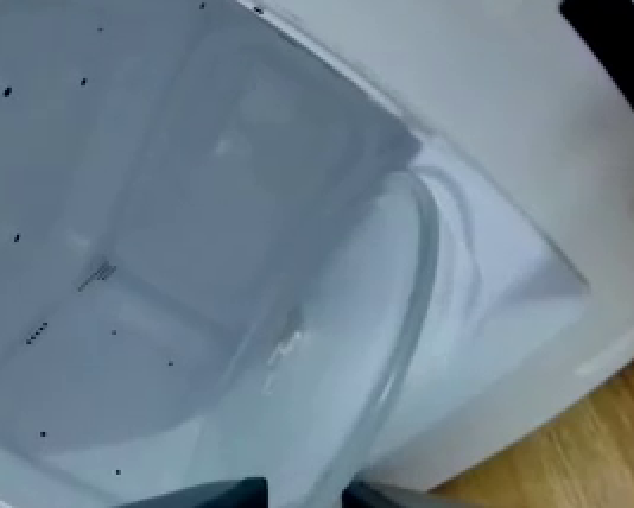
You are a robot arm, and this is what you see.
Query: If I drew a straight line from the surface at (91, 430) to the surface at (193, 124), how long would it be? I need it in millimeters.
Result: Roughly 257mm in a straight line.
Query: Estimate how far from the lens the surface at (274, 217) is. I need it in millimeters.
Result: Roughly 326mm from the viewpoint.
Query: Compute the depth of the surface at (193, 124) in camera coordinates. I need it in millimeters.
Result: Roughly 285mm from the viewpoint.
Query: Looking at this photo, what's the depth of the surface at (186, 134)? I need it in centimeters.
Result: Approximately 28.8cm.
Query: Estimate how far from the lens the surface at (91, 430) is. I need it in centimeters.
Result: Roughly 22.5cm from the viewpoint.
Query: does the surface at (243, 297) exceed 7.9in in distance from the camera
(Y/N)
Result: Y
